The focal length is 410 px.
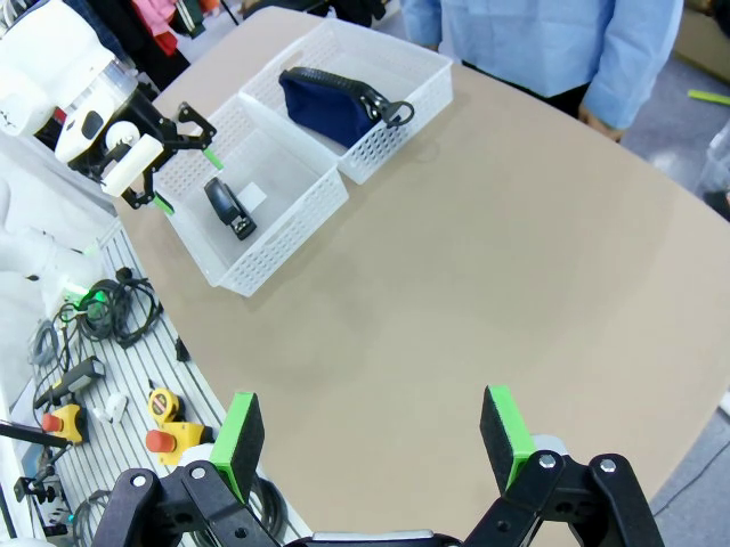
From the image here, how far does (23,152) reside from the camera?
143.8 cm

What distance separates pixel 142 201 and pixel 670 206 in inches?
26.17

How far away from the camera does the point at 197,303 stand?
56.9cm

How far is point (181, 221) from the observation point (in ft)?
1.902

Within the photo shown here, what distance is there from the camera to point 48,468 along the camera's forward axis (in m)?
0.628

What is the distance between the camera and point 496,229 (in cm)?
46.2

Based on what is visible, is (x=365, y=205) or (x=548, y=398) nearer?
(x=548, y=398)

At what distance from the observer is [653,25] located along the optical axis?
373 millimetres

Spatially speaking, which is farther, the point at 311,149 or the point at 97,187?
the point at 97,187

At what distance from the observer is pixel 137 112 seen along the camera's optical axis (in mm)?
390

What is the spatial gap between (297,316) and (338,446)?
0.547 ft

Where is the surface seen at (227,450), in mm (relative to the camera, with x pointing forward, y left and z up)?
(112, 41, -50)

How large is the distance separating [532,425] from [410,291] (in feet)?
0.656

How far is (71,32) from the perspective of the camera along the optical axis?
29.5cm

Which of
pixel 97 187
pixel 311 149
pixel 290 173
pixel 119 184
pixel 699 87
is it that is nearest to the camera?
pixel 119 184

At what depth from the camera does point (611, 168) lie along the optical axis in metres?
0.440

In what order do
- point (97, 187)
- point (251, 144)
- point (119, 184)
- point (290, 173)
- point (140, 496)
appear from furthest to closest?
point (97, 187) > point (251, 144) > point (290, 173) > point (119, 184) > point (140, 496)

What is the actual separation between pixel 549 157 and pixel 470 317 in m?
0.231

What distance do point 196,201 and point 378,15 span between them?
1.989 m

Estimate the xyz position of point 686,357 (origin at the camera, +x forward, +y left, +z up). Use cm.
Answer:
(33.5, -33.4, -7.9)

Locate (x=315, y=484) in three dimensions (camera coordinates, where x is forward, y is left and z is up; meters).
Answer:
(0.417, 0.055, -0.224)

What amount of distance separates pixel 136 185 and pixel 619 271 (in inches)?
33.45

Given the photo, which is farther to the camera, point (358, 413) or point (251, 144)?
point (251, 144)
